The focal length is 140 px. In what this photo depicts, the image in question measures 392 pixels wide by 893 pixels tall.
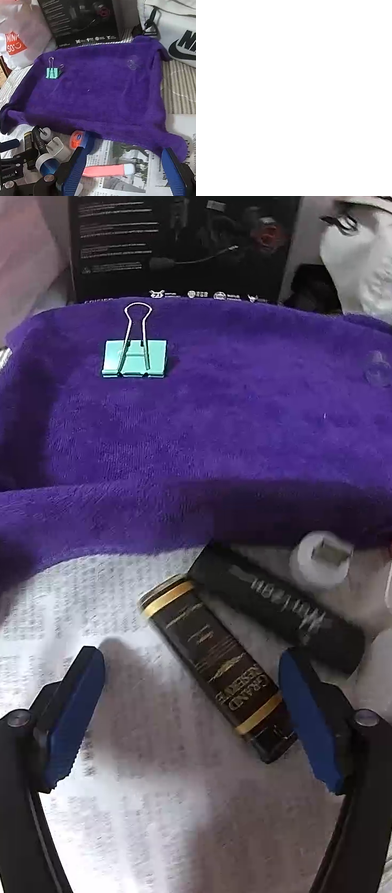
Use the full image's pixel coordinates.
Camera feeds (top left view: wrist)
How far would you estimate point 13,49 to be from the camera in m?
0.386

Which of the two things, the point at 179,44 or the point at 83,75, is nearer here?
the point at 179,44

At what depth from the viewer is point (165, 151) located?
0.096m

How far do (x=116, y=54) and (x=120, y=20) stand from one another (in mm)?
148

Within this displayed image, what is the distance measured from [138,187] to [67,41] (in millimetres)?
431

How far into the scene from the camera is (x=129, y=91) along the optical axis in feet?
0.844

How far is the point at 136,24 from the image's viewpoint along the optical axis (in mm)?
419

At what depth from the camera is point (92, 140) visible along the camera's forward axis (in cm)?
21.2

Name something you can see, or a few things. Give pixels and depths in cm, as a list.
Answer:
- clip (53, 72): 35.2 cm
- towel (97, 91): 28.0 cm
- black headset box (81, 4): 32.3 cm
- pink stick (109, 170): 17.6 cm

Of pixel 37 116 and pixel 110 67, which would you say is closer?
pixel 37 116

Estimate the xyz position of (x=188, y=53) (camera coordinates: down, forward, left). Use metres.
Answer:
(-0.093, 0.228, -0.170)

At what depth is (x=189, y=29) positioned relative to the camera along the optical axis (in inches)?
7.74

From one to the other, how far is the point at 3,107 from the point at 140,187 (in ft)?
1.062

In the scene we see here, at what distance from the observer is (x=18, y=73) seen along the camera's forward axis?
0.476m

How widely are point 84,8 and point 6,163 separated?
37.8 centimetres

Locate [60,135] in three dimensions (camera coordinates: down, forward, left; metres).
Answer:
(0.066, 0.249, 0.069)

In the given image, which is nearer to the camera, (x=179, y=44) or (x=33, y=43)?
(x=179, y=44)

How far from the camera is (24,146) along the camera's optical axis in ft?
0.816
